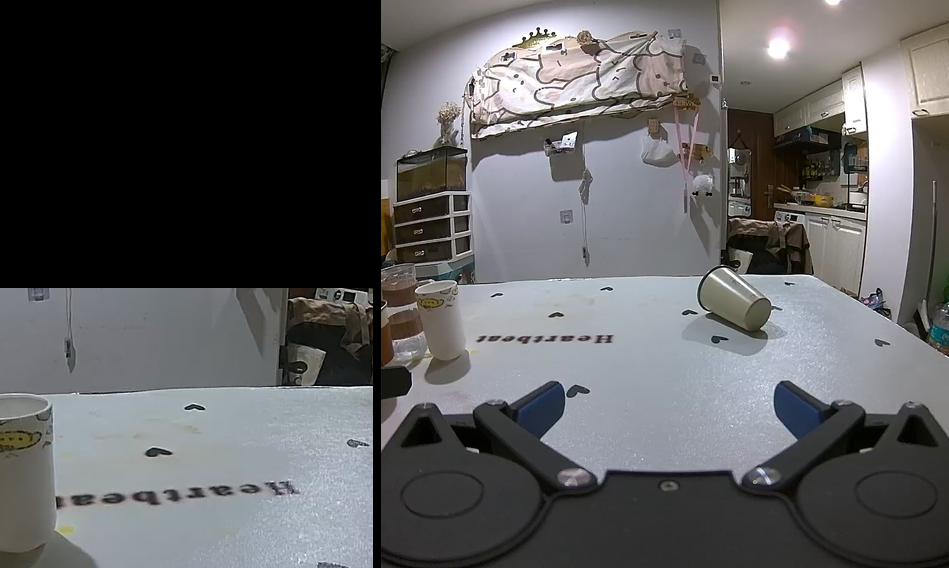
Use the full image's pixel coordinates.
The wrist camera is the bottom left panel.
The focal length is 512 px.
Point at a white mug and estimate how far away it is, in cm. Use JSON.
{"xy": [9, 474], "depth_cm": 31.6}
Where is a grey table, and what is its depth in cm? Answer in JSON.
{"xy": [225, 508], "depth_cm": 42.7}
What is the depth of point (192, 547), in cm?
36.9
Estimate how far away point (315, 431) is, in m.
0.622
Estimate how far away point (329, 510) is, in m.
0.428
